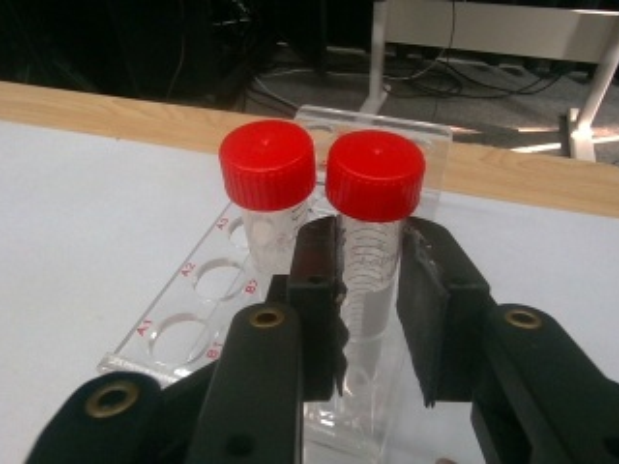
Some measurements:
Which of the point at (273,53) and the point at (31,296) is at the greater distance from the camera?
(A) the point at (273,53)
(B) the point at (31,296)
(A)
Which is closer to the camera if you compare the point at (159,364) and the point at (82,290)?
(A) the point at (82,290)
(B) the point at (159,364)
(B)
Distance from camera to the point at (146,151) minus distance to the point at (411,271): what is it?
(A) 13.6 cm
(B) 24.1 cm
(B)
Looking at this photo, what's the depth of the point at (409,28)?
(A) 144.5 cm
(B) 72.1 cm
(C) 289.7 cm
(A)
